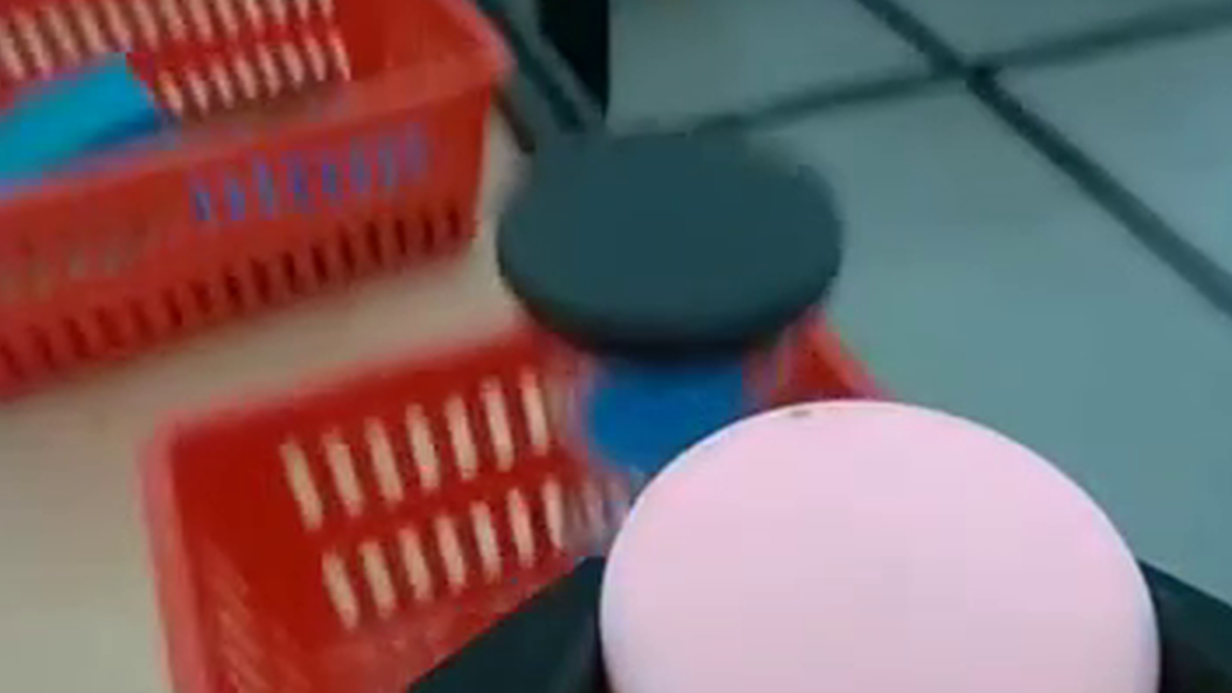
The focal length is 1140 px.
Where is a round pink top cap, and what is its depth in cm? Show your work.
Pixel: (876, 610)
Edges: (607, 654), (1156, 654)
Span in the image = 1156 - 607 = 549 px
Physical span ≈ 4.2 cm
Depth = focal length × physical span / span in the image = 1140 × 4.2 / 549 = 8.7 cm
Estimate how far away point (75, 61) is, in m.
0.308
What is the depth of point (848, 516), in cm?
9.2
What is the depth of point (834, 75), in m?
2.028
